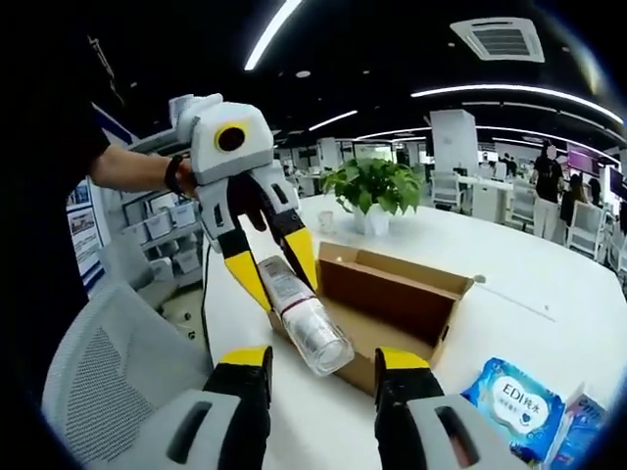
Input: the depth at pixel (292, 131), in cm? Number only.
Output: 537.4
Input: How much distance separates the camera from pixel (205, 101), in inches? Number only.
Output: 5.0
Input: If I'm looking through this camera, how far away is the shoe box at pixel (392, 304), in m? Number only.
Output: 0.346
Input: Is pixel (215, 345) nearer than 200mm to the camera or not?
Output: No
